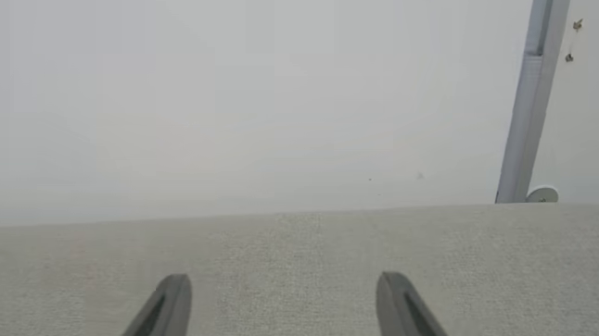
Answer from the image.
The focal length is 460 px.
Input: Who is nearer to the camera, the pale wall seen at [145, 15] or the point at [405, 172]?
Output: the pale wall seen at [145, 15]
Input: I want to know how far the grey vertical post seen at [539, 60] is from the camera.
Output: roughly 564 mm
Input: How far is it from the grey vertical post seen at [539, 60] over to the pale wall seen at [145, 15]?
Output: roughly 457 mm
